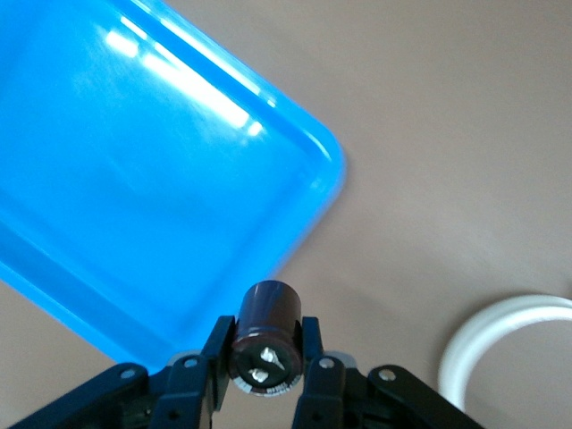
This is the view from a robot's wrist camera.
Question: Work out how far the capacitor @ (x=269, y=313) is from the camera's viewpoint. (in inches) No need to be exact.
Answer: Depth: 6 inches.

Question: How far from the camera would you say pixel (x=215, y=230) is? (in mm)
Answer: It's 304 millimeters away.

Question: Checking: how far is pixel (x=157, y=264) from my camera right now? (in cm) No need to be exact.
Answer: The camera is 31 centimeters from pixel (x=157, y=264).

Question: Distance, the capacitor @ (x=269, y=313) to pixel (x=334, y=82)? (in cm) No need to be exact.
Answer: Roughly 21 centimeters in a straight line.

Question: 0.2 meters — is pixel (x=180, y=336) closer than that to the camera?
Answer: no

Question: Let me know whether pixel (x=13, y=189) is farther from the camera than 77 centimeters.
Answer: no

